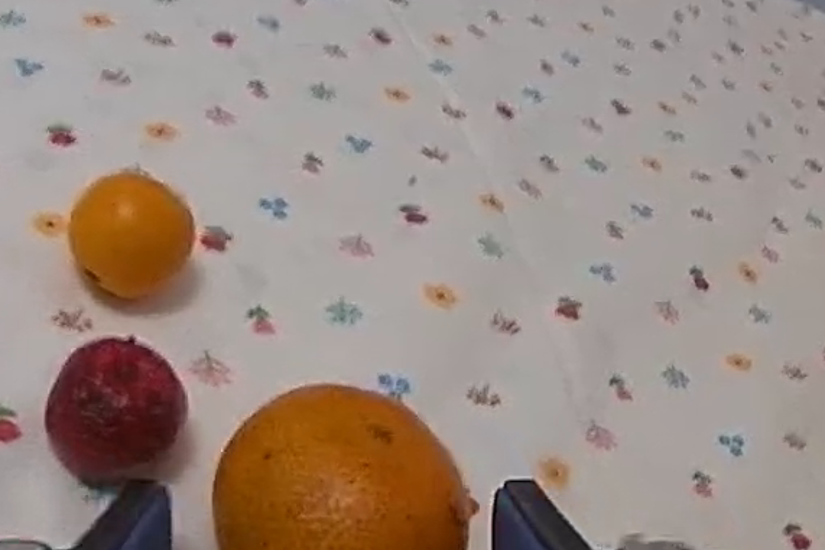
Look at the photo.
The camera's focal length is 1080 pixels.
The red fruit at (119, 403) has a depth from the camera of 17.6 cm.
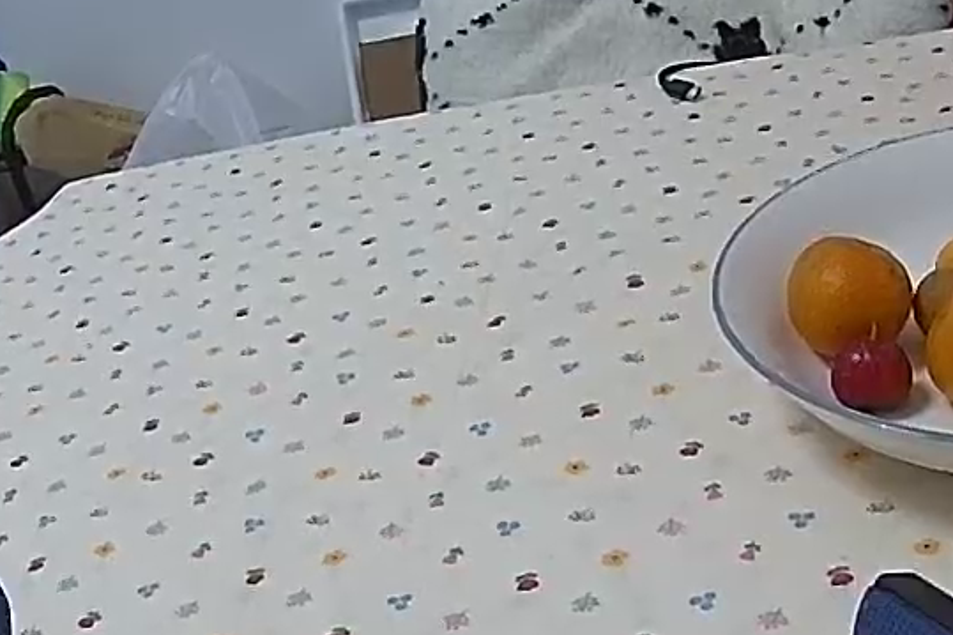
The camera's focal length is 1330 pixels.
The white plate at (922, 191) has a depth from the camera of 47.0 cm.
